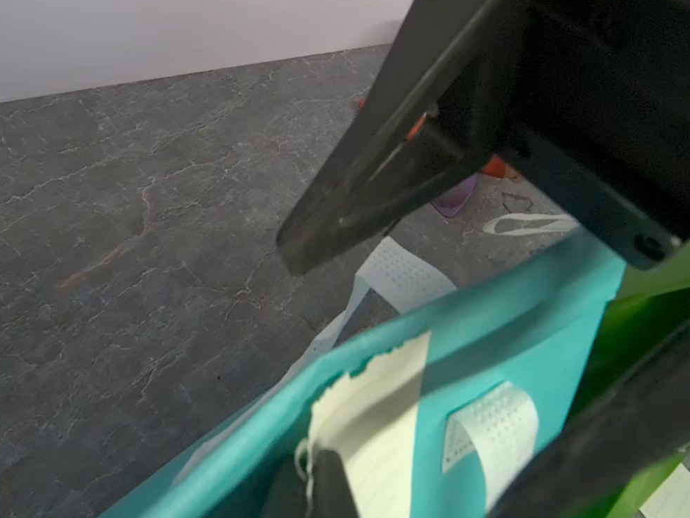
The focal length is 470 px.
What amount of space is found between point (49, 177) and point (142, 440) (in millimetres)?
215

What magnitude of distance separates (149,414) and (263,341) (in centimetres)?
9.1

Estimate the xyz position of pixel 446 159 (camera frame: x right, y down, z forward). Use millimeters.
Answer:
(26, -25, 127)

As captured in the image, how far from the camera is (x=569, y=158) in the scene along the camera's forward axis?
11.3 centimetres

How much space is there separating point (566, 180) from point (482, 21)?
0.044 metres

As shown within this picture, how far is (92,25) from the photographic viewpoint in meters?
0.392

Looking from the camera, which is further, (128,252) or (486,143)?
(128,252)

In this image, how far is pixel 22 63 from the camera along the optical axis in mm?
374

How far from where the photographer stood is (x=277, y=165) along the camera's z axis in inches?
18.10

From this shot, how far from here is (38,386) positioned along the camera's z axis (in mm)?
280

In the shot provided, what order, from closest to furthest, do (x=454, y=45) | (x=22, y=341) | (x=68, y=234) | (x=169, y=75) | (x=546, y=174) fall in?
1. (x=454, y=45)
2. (x=546, y=174)
3. (x=22, y=341)
4. (x=68, y=234)
5. (x=169, y=75)

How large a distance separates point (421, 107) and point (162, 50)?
44.0 cm

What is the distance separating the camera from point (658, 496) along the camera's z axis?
0.407m

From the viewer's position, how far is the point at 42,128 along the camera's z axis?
1.249ft

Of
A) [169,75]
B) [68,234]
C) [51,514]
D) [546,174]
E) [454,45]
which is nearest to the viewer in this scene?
[454,45]

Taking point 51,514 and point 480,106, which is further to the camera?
point 51,514

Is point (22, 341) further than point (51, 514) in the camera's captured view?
Yes

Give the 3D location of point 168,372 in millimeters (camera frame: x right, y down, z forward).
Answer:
(-120, 71, 314)

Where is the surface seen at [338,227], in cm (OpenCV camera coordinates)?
(-0.2, -0.8, 11.3)

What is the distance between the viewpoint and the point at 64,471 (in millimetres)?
264

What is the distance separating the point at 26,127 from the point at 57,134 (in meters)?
0.026

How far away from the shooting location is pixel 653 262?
11.1cm
